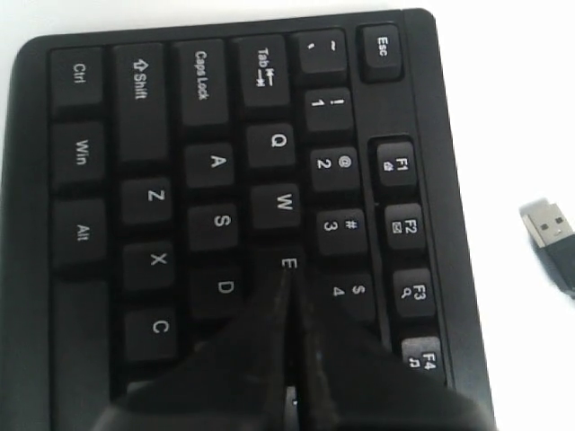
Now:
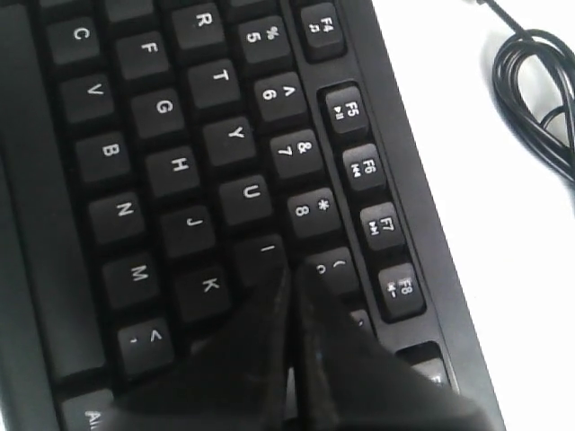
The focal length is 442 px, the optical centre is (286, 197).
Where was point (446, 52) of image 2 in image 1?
[548, 362]
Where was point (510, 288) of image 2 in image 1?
out of view
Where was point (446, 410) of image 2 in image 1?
on the gripper
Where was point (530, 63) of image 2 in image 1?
out of view
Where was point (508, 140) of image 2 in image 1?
out of view
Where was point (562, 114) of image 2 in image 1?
out of view
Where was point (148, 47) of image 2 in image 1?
hidden
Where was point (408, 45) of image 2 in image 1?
[506, 347]
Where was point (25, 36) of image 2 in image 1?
[101, 318]
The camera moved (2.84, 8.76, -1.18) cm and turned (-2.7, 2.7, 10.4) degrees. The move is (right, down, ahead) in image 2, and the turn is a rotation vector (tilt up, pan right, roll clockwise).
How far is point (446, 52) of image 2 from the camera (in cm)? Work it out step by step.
Match in image 1: (548, 362)
Lens distortion: small
Corrected for the turn = (548, 362) rotated by (2.7, -2.7, -10.4) degrees = (540, 289)
Disparity in y = 289 - 52 = 237 px
Pixels from centre = 289 - 197 = 92 px
Depth = (focal length * move down - pixels from centre * move ahead) / disparity = (442 * 8.76 - 92 * (-1.18)) / 237 = (3871.92 - (-108.56)) / 237 = 3980.48 / 237 = 16.8 cm
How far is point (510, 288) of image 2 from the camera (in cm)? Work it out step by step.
Match in image 1: out of view, so can't triangulate
Estimated depth ~ 16.1 cm
